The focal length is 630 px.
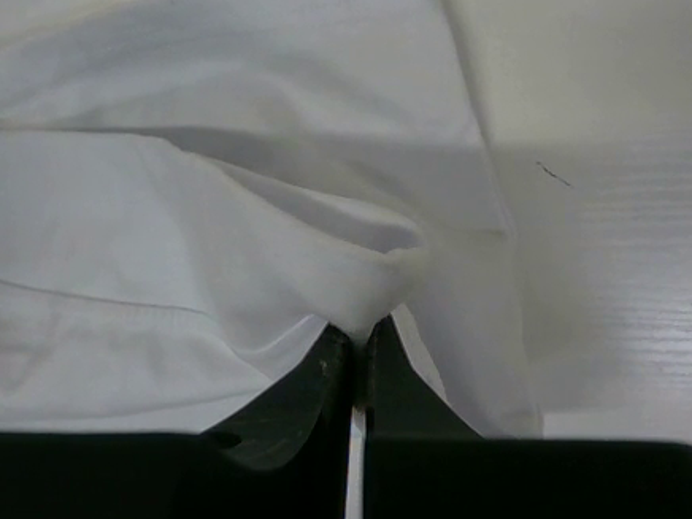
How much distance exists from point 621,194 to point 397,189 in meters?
0.09

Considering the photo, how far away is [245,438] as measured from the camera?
0.08 m

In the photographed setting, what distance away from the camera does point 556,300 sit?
0.25 meters

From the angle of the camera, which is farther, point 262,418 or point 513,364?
point 513,364

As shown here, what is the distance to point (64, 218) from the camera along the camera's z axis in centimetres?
26.4

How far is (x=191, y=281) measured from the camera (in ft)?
0.81

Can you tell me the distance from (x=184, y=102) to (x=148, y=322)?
9.0cm

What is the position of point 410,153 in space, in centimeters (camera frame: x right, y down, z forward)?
(2.4, -4.0, 23.1)

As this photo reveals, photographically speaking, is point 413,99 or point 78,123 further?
point 78,123

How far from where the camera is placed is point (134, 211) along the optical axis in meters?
0.25

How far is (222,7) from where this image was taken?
230 mm

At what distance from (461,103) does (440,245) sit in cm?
5.2

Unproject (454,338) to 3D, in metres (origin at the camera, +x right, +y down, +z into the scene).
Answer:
(0.040, 0.029, 0.225)

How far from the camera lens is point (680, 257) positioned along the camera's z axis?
0.23 metres

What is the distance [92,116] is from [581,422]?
0.24 meters

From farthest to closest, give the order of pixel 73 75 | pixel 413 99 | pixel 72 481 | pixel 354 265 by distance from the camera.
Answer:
pixel 73 75
pixel 413 99
pixel 354 265
pixel 72 481

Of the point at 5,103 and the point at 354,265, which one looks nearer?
the point at 354,265

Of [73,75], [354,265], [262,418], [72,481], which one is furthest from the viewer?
[73,75]

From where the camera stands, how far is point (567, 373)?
0.832 ft

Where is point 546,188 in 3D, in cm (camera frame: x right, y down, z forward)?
(7.7, -2.7, 23.5)

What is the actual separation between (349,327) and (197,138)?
14.3 cm

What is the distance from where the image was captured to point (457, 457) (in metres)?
0.03
